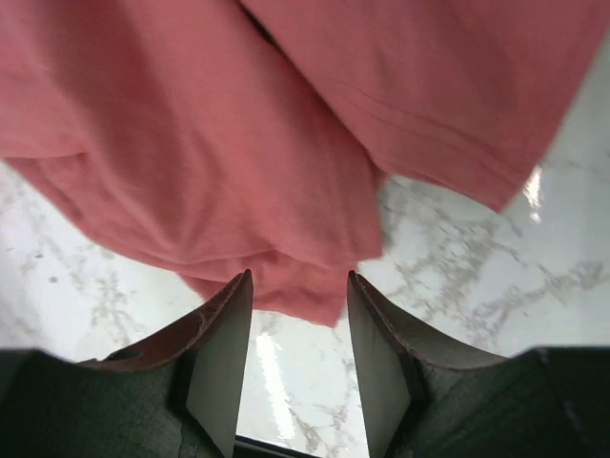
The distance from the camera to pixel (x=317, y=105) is 16 cm.
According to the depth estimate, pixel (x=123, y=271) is 29 cm from the camera.
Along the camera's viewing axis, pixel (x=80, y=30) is 15 cm out.
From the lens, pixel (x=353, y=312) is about 13 cm away.
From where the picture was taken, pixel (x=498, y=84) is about 13 cm away.
